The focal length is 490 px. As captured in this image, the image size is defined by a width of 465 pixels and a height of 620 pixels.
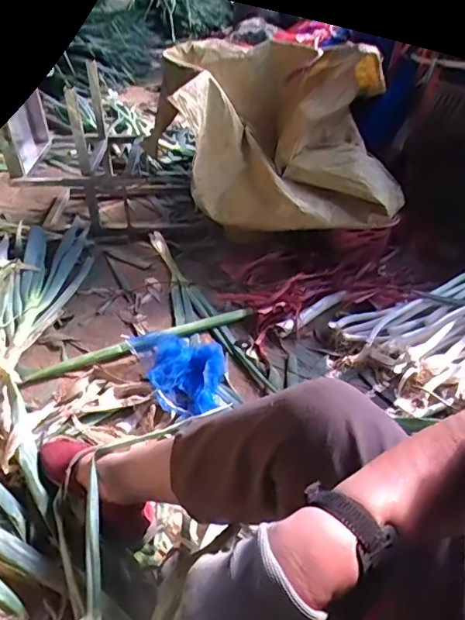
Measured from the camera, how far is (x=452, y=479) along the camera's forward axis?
14.36 inches

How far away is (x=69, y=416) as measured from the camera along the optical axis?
3.059 feet

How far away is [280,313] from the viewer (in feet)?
4.025

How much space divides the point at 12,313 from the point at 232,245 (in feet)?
2.337

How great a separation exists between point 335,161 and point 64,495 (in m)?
0.979

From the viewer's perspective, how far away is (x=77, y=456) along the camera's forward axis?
0.820 metres

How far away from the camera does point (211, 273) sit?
55.11 inches

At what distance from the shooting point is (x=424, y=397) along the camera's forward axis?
1052mm

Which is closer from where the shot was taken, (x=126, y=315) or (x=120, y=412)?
(x=120, y=412)

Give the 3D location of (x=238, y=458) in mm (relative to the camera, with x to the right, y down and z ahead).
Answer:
(7, 188, 616)

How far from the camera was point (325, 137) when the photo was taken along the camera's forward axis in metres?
1.413

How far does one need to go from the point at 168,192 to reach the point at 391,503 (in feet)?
4.926

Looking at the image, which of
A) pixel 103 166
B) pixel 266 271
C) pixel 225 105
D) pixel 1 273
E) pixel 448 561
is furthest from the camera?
pixel 103 166

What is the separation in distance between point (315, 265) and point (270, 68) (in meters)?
0.543

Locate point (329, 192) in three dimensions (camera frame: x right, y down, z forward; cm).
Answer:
(25.9, -31.3, 129.9)

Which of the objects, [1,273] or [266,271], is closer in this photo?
[1,273]

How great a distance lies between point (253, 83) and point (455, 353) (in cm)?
85.2

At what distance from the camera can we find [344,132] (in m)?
1.370

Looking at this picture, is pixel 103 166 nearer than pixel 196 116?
No

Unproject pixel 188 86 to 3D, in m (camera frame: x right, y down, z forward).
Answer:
(-0.107, -0.544, 1.187)

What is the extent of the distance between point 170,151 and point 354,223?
878mm

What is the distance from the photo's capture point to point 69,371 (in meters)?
1.076

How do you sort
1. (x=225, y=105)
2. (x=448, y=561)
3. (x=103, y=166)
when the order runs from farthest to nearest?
(x=103, y=166) → (x=225, y=105) → (x=448, y=561)
